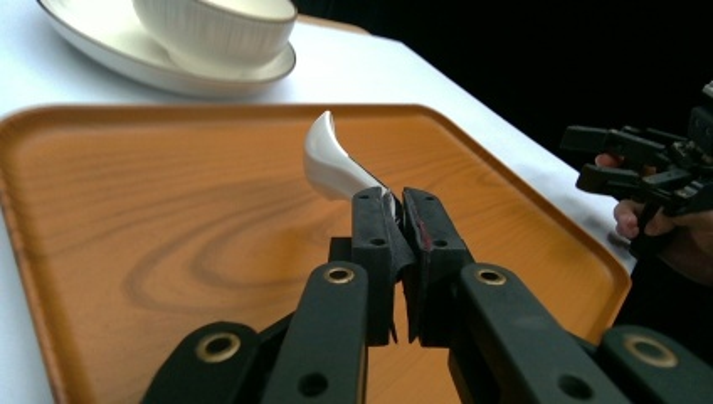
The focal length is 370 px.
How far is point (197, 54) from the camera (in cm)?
24.8
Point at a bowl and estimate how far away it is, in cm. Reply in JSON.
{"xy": [221, 37], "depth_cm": 24.0}
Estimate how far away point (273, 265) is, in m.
0.186
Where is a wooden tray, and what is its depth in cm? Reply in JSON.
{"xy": [172, 223], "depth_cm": 18.1}
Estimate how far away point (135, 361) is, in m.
0.131
